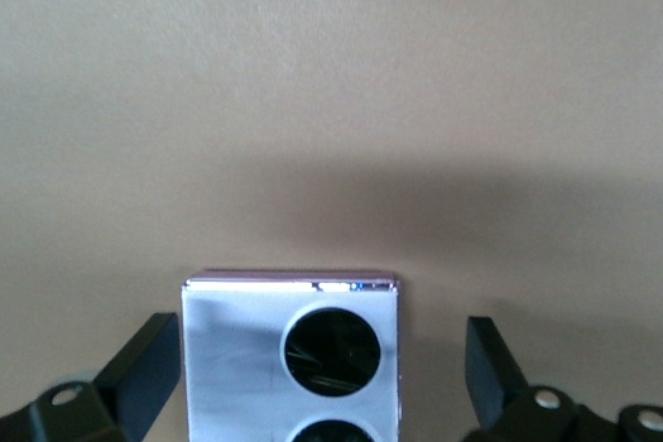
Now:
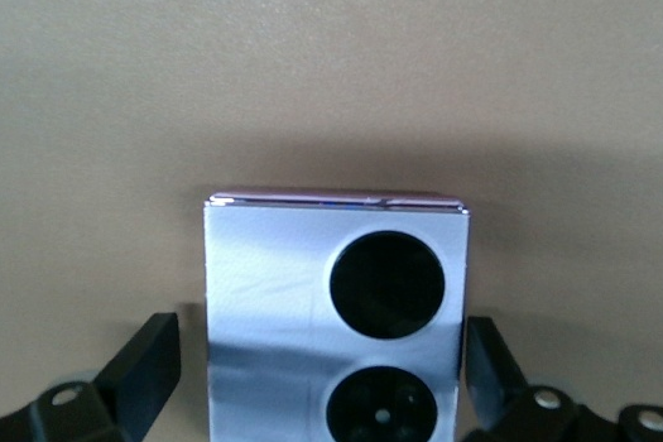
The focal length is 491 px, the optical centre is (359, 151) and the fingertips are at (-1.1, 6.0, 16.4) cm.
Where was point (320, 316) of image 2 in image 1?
[278, 379]
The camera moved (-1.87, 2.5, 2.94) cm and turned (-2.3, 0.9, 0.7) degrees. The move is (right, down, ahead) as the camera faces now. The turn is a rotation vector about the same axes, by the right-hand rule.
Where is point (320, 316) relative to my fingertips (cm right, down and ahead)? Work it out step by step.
In image 1: (278, 379)
Lens distortion: small
Without the rotation = (278, 379) rotated by (2.3, -0.9, -0.7) degrees = (274, 357)
Shift in x = 274 - 320 = -46 px
Pixels from centre = 274 - 359 = -85 px
Depth = (focal length * move right - pixels from centre * move ahead) / shift = (491 * (-1.87) - (-85) * 2.94) / (-46) = (-918.17 - (-249.9)) / (-46) = -668.27 / (-46) = 14.5 cm
Right of the camera = (x - centre x) * depth / focal length = (320 - 359) * 14.5 / 491 = -1.2 cm
Down from the camera = (y - centre y) * depth / focal length = (316 - 151) * 14.5 / 491 = 4.9 cm
Offset = (right, down, depth) - fingertips = (-1.2, 4.9, 14.5) - (-1.1, 6.0, 16.4) = (-0.1, -1.1, -1.9) cm
Between the fingers? maybe
